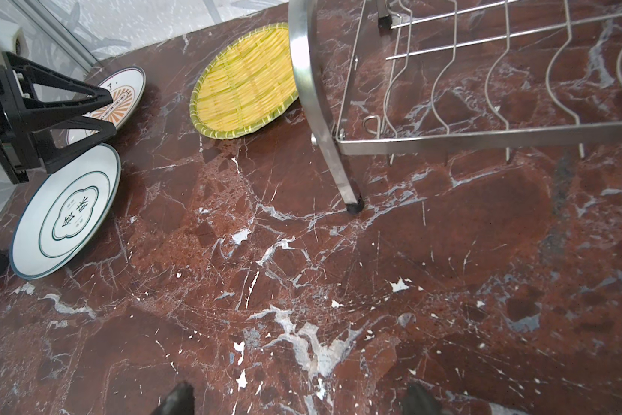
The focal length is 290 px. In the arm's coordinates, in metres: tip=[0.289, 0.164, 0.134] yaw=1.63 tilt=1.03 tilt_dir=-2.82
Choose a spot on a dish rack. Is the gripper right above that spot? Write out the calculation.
Dish rack: pixel (464, 36)
Where the gripper would land: (364, 399)
Gap right in the picture ≈ 0.137 m
Gap up in the picture ≈ 0.297 m
Picture right, in the arm's axes = (cos(yaw), sin(yaw)) = (cos(1.63), sin(1.63)) = (-0.059, 0.998)
Picture up, in the arm's axes = (-sin(yaw), cos(yaw)) = (-0.998, -0.059)
Move = gap right × picture right + gap up × picture up = 0.137 × (-0.059, 0.998) + 0.297 × (-0.998, -0.059) = (-0.304, 0.119) m
New position = tip + move = (0.289, 0.164) + (-0.304, 0.119) = (-0.015, 0.283) m
Length of the move = √((-0.304)² + 0.119²) = 0.326 m
Lined up (within 0.02 m)? 0.326 ≥ 0.02, so no
